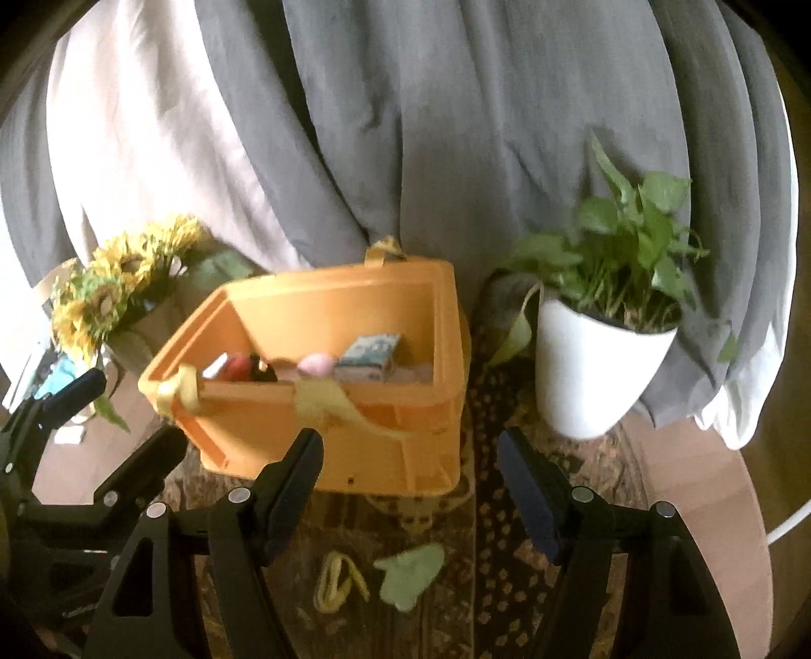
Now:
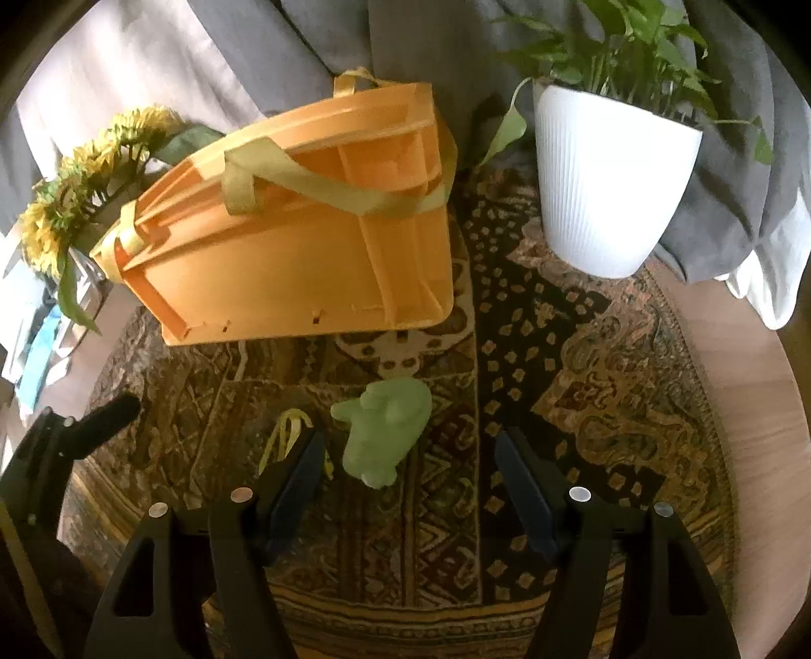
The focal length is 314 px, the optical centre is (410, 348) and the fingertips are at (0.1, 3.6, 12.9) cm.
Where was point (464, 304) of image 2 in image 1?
[468, 472]
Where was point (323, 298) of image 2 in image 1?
[357, 466]
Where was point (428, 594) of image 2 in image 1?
out of view
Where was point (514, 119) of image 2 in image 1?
[522, 327]
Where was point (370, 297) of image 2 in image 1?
[396, 469]
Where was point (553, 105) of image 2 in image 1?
[555, 320]
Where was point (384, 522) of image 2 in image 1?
[408, 630]
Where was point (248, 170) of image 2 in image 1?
[320, 406]
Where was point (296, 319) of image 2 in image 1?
[333, 479]
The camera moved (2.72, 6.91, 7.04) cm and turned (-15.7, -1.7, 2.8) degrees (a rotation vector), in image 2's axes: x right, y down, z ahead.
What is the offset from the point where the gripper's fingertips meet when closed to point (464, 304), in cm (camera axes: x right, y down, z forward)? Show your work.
Match in image 1: (468, 472)
Lens distortion: too large to triangulate
Estimated depth ≈ 23.6 cm
Right of the camera = (x − centre x) × depth / focal length = (464 − 410) × 23.6 / 314 = 4.1 cm
Down from the camera = (y − centre y) × depth / focal length = (304 − 348) × 23.6 / 314 = -3.3 cm
From the fingertips = (right, down, depth) − fingertips = (4.1, -3.3, 23.6) − (0.1, 3.6, 12.9) = (4.0, -6.9, 10.7) cm
Between the fingers? no
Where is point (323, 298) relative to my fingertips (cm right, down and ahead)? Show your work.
Match in image 1: (357, 466)
Lens distortion: too large to triangulate
Estimated depth ≈ 21.7 cm
Right of the camera ≈ -6.2 cm
Down from the camera ≈ -3.6 cm
From the fingertips = (right, down, depth) − fingertips = (-6.2, -3.6, 21.7) − (0.1, 3.6, 12.9) = (-6.3, -7.2, 8.8) cm
Between the fingers? no
